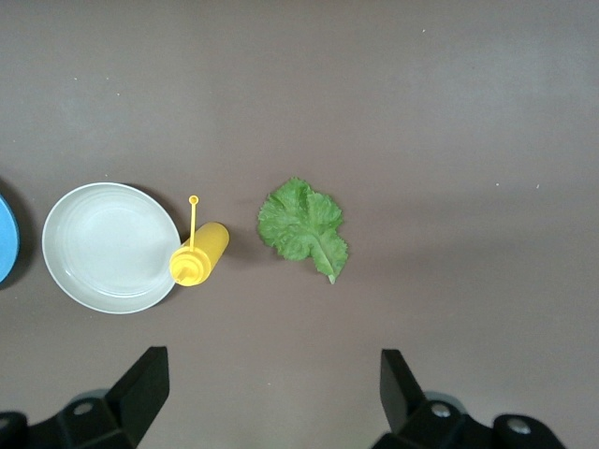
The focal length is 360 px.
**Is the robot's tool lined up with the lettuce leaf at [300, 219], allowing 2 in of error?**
yes

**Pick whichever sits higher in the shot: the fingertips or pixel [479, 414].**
the fingertips

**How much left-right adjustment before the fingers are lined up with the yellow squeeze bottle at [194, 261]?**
4.2 in to the left

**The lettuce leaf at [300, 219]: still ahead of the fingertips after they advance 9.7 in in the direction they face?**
yes

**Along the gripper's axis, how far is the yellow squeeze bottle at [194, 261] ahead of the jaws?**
9.4 in

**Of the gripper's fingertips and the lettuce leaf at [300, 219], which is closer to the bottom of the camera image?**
the gripper's fingertips

